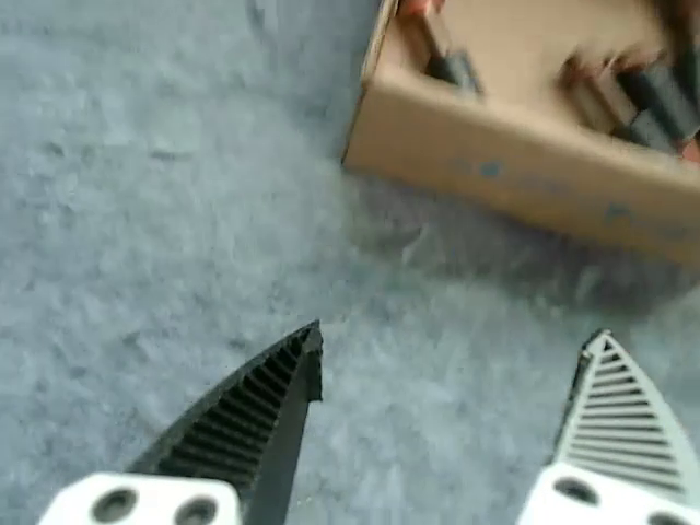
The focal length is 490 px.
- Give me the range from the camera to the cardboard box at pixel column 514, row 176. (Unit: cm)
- about 15.8 centimeters
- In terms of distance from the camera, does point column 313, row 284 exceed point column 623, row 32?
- no
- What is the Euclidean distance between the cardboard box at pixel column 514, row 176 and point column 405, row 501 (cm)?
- about 10.6 centimeters
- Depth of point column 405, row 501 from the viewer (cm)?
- about 14.8 centimeters
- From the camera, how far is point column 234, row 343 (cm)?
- about 15.7 centimeters
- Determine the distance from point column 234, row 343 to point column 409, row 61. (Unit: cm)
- about 13.0 centimeters
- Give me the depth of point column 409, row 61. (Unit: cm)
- about 20.0 centimeters
